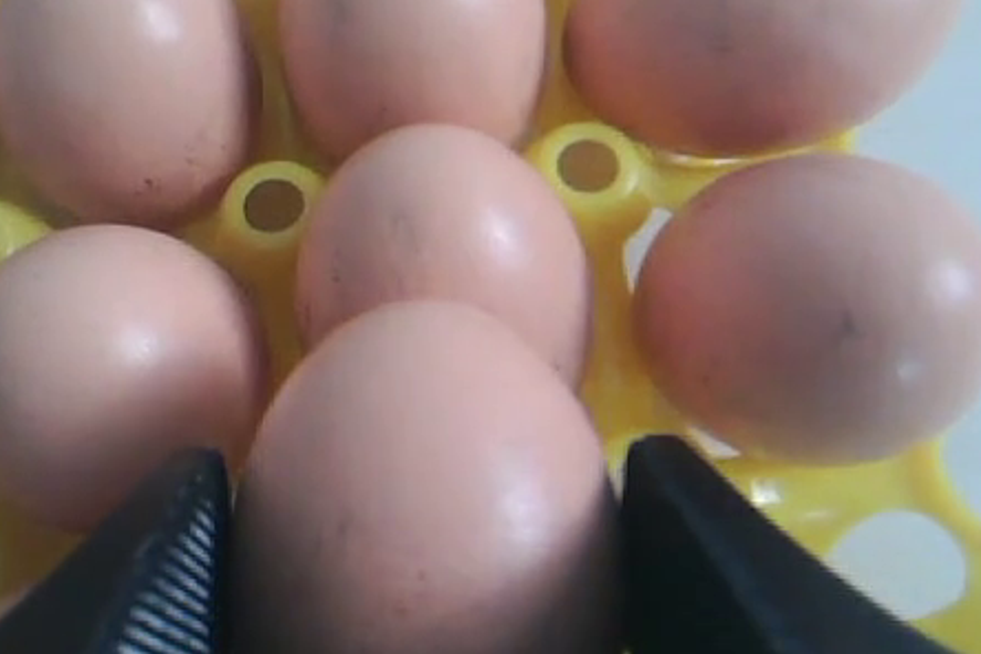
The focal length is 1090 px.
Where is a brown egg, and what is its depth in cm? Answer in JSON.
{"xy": [427, 586], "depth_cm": 9.3}
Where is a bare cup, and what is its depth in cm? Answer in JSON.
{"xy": [900, 566], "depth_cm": 18.5}
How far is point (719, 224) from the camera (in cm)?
13.6
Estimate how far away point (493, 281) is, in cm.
12.9
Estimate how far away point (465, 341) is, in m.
0.108
